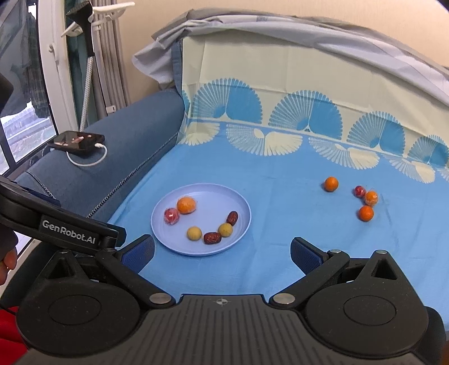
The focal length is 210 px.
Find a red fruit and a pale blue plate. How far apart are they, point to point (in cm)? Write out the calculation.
Red fruit: at (359, 191), depth ~ 45.8 cm
Pale blue plate: at (215, 200), depth ~ 46.8 cm
Gap in the image plane ~ 36.6 cm
Depth gap = 46.8 - 45.8 = 1.0 cm
Straight-line distance = sqrt(gap in the image plane**2 + depth gap**2) = sqrt(36.6**2 + 1.0**2) = 36.6 cm
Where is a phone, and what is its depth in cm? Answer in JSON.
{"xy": [80, 143], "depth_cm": 37.5}
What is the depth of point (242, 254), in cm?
35.8
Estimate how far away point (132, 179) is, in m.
0.509
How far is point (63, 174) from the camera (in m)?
0.327
